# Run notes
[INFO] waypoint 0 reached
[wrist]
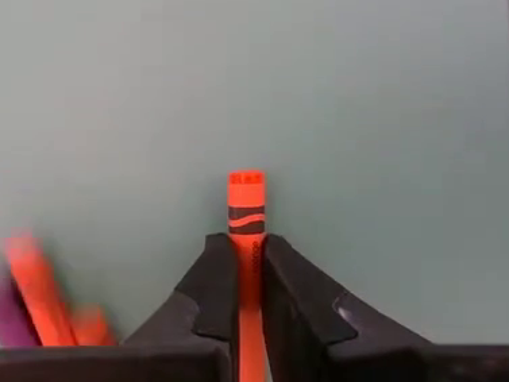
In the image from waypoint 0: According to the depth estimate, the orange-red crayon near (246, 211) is 10.0 centimetres from the camera.
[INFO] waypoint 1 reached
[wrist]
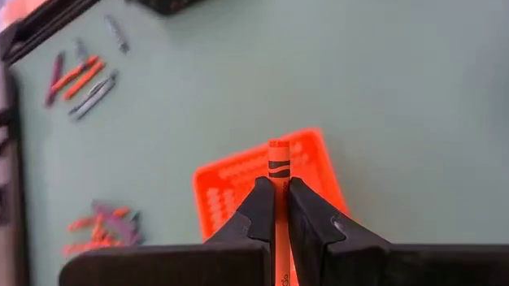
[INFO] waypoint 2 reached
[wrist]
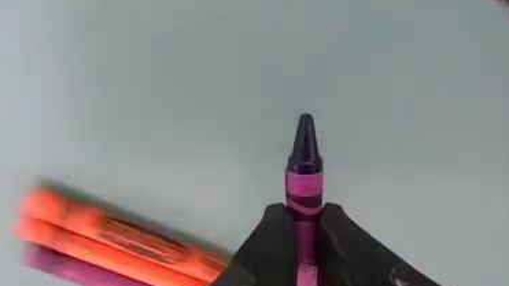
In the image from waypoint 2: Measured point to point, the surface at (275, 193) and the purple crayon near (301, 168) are 3.4 centimetres apart.
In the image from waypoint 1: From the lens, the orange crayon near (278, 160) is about 9.9 centimetres away.
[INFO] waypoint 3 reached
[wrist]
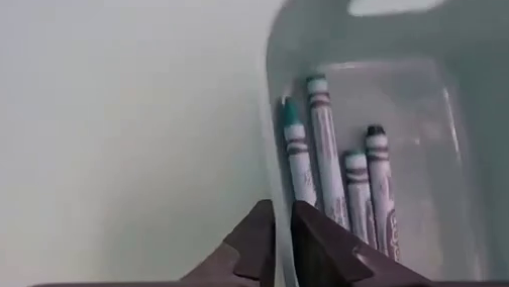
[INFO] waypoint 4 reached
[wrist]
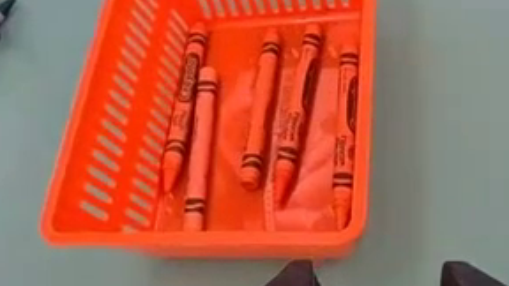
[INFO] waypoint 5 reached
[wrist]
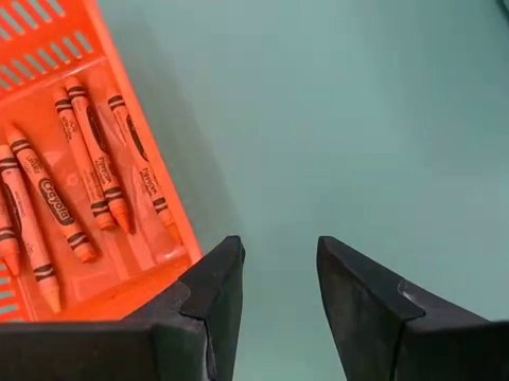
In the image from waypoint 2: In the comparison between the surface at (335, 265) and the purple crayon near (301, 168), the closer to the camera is the surface at (335, 265).
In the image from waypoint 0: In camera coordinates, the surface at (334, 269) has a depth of 11.5 centimetres.
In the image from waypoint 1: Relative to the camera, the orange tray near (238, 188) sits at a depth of 26.1 centimetres.
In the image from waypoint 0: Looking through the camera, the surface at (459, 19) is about 11.4 centimetres away.
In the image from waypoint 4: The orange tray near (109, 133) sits 24.5 centimetres from the camera.
